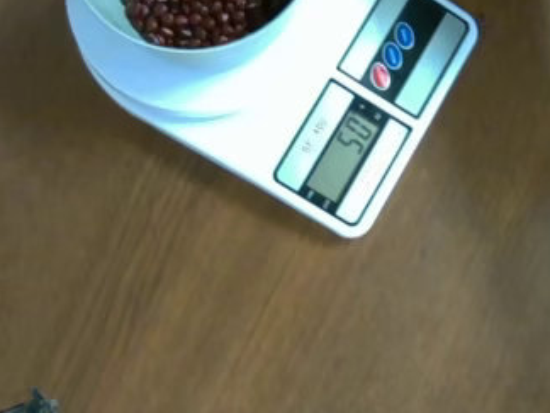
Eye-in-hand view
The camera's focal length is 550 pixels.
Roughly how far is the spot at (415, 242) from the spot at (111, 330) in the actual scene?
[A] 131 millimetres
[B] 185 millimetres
B
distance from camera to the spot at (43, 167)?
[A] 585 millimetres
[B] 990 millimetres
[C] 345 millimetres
C
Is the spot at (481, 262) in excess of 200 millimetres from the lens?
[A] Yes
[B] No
A
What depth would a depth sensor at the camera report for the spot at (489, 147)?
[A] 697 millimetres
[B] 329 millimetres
B
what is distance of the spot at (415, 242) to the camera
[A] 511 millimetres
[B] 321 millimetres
B
